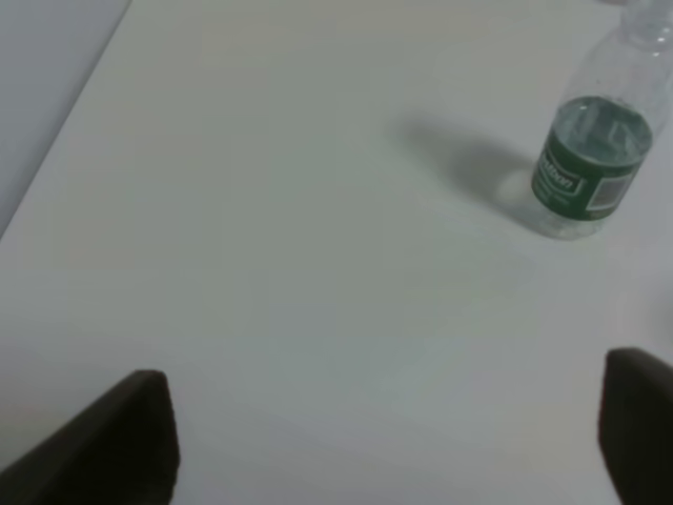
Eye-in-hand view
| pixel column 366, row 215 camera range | 0.45 m |
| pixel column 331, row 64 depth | 0.54 m |
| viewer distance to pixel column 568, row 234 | 0.43 m |
